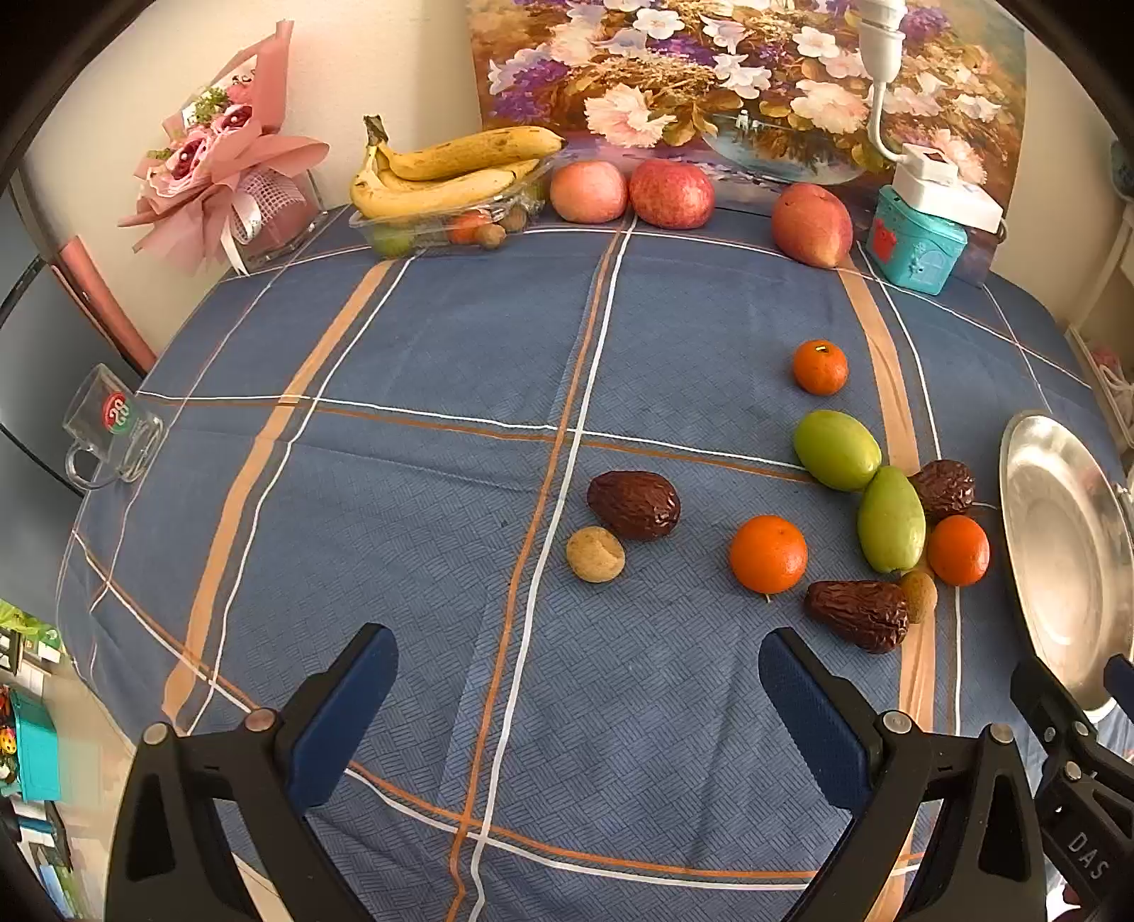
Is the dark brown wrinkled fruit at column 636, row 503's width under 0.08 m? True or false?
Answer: True
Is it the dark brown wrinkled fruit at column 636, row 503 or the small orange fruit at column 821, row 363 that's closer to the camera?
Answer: The dark brown wrinkled fruit
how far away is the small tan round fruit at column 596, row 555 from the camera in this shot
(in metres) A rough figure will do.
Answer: Around 0.19 m
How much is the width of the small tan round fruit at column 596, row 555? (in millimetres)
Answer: Around 25 mm
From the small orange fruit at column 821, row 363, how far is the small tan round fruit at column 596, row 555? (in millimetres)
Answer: Around 179 mm
